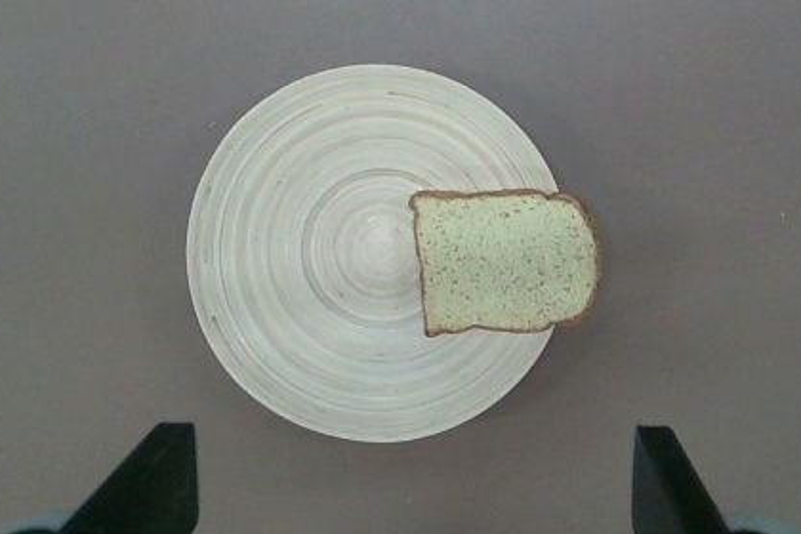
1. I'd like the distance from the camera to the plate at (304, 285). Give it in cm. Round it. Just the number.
60
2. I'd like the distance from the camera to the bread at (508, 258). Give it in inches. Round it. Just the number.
22
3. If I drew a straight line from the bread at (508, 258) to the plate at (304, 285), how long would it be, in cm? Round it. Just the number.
17
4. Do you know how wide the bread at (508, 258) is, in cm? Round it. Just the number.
14
